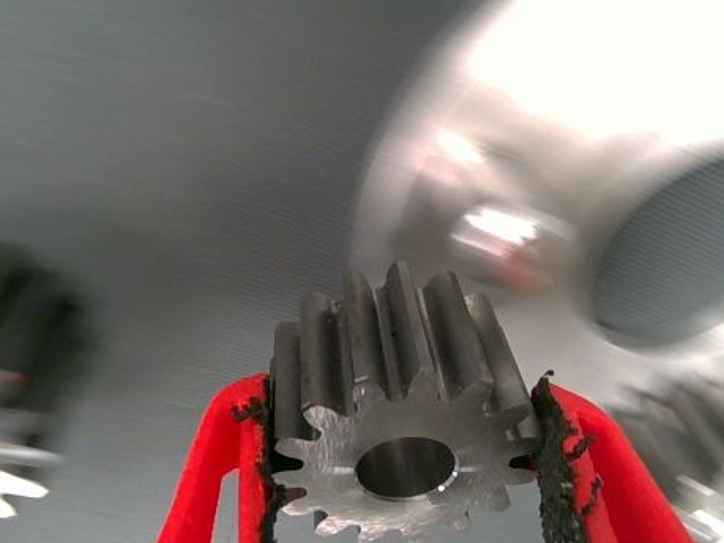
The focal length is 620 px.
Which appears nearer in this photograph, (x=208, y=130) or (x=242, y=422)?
(x=242, y=422)

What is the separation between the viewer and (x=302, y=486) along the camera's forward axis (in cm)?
9.0

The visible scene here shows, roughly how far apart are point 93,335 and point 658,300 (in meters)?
0.128

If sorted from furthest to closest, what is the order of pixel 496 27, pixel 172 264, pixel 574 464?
1. pixel 172 264
2. pixel 496 27
3. pixel 574 464

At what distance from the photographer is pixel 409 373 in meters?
0.080

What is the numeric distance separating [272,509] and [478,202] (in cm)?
7.1

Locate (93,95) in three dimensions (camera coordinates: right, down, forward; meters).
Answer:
(-0.047, -0.030, 0.104)

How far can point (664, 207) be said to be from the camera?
13.0 cm

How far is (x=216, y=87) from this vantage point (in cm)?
10.6

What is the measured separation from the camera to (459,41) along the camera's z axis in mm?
104

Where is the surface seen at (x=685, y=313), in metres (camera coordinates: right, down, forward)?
(0.075, 0.010, 0.145)

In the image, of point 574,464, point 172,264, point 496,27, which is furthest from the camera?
point 172,264

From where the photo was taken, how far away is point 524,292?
0.446 ft

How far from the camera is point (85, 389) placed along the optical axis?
0.142m

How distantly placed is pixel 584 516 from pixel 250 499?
1.61 inches

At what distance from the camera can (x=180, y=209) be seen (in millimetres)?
118

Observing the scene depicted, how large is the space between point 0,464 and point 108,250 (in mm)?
44

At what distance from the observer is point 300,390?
87mm

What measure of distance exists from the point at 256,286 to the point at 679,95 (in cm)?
8.9

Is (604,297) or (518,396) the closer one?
(518,396)

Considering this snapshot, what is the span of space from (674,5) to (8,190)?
0.121 m

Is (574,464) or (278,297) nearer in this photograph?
(574,464)

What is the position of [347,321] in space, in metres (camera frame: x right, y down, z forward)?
(-0.002, 0.007, 0.089)
